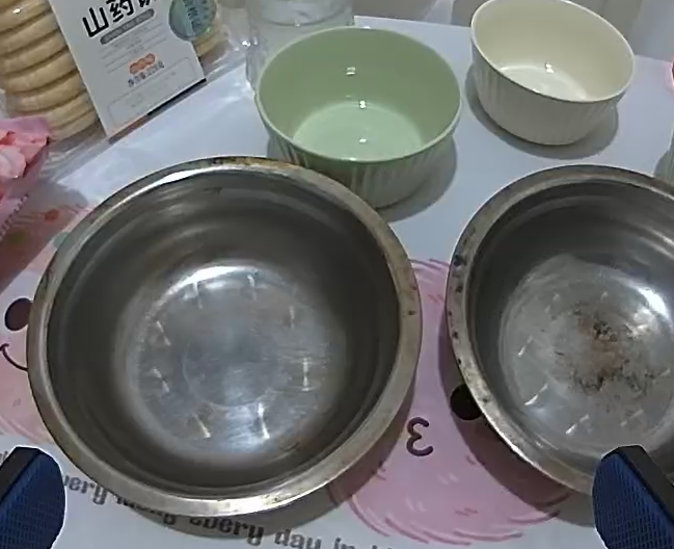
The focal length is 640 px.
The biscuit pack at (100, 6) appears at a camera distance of 37 centimetres.
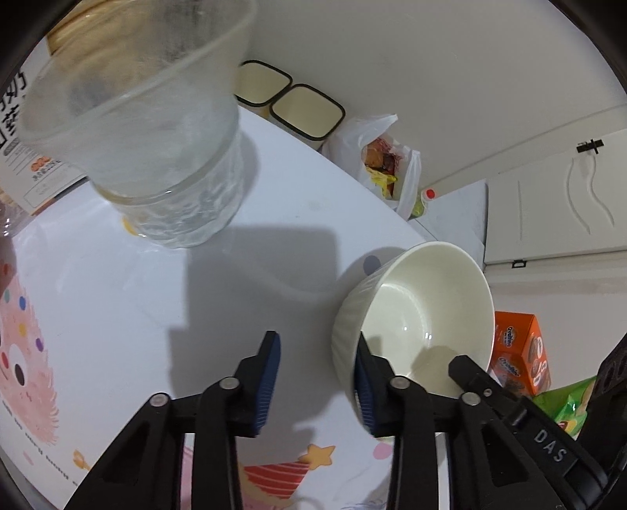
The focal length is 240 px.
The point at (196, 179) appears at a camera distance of 8 centimetres.
